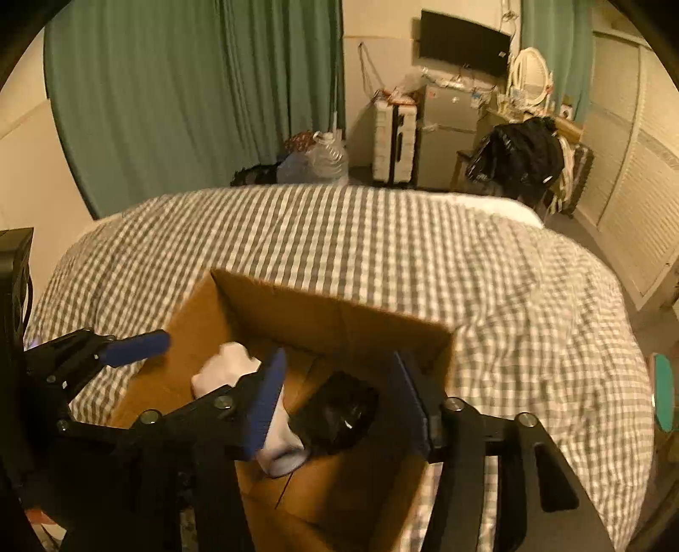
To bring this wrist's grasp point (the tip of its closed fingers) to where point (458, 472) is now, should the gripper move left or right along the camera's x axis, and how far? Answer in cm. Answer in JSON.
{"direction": "right", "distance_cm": 2.8}

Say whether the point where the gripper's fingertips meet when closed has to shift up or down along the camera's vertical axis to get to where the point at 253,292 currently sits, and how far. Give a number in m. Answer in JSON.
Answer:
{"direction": "up", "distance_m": 0.030}

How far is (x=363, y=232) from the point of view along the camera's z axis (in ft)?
1.209

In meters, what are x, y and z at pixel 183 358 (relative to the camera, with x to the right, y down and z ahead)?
(-0.132, 0.063, 0.188)

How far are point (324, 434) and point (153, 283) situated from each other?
1.112ft

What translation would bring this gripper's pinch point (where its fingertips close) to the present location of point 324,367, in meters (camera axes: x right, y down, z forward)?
(-0.015, 0.044, 0.117)

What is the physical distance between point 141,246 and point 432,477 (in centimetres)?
54.1

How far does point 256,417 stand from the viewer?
7.5 cm

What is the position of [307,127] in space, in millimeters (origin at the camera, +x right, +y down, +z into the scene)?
(-255, -1255, 1811)

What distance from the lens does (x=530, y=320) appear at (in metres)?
0.251

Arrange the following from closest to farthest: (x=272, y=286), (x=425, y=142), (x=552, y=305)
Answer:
(x=272, y=286)
(x=552, y=305)
(x=425, y=142)

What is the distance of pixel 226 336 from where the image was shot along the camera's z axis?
0.238 meters

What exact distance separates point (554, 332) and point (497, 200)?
432 millimetres

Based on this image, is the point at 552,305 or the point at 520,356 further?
the point at 552,305

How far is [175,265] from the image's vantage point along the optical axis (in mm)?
354

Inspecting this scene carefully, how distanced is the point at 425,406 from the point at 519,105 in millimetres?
2162

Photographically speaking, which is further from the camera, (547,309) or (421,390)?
(547,309)

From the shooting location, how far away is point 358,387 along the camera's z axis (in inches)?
8.27

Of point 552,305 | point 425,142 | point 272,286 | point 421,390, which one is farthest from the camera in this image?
point 425,142

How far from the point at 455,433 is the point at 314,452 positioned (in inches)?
7.05

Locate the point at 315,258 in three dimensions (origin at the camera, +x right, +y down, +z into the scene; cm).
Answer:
(-3.2, -3.4, 34.2)

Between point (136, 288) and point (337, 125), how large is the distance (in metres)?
1.911

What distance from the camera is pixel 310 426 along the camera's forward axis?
0.197 metres

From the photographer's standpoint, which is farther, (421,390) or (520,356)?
(520,356)

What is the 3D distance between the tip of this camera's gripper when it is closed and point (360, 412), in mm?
97

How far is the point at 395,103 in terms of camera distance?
128.5 centimetres

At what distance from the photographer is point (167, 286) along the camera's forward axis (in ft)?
1.084
